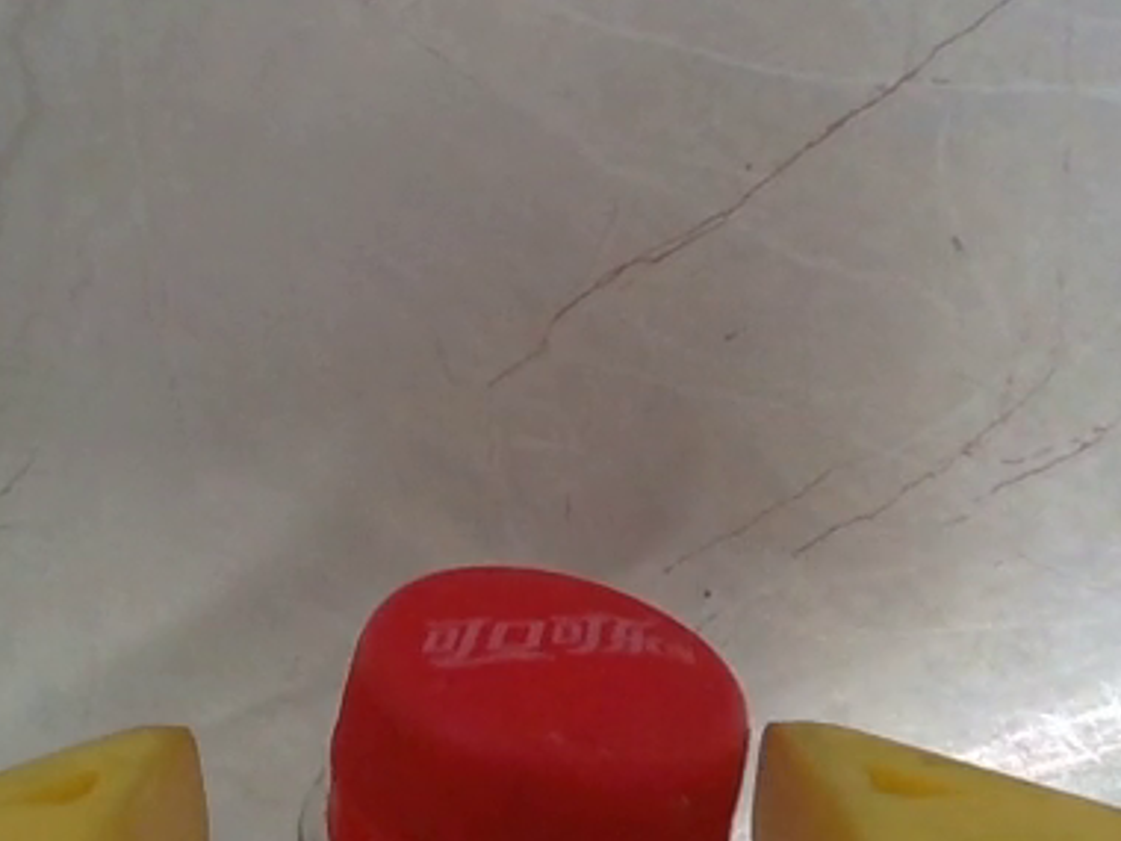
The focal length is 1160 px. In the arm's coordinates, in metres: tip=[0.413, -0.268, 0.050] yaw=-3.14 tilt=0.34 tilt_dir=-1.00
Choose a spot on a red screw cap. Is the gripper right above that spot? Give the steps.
Red screw cap: at (529, 771)
Going straight down, the gripper lands at: (476, 787)
Error right in the image ≈ 0.005 m
Error up in the image ≈ 0.005 m
Image right, in the arm's axes = (cos(yaw), sin(yaw)) = (cos(-3.14), sin(-3.14)) = (-1.000, -0.002)
Image up, in the arm's axes = (-sin(yaw), cos(yaw)) = (0.002, -1.000)
Move = error right × image right + error up × image up = 0.005 × (-1.000, -0.002) + 0.005 × (0.002, -1.000) = (-0.005, -0.005) m
New position = tip + move = (0.413, -0.268) + (-0.005, -0.005) = (0.408, -0.273) m
Length of the move = √((-0.005)² + (-0.005)²) = 0.007 m
Lined up (within 0.02 m)? 0.007 < 0.02, so yes
